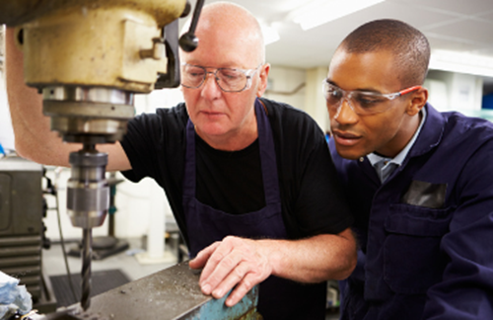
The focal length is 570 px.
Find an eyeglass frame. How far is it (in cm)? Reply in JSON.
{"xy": [374, 94], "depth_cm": 101.4}
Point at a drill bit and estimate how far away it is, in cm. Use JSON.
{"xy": [86, 267], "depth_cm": 69.2}
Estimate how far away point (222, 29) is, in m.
1.024
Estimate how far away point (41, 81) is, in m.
0.638
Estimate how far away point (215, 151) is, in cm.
110.9
